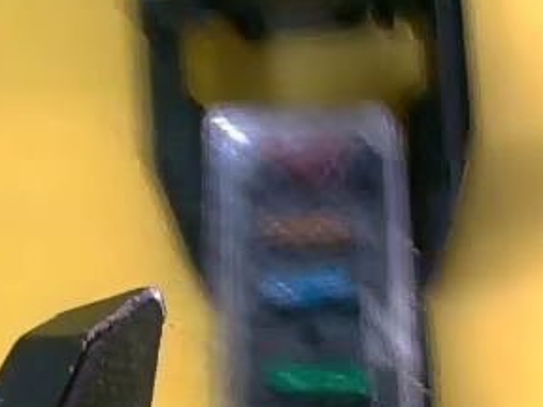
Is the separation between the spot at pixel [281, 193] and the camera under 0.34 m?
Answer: Yes
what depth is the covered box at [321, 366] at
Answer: Roughly 0.146 m
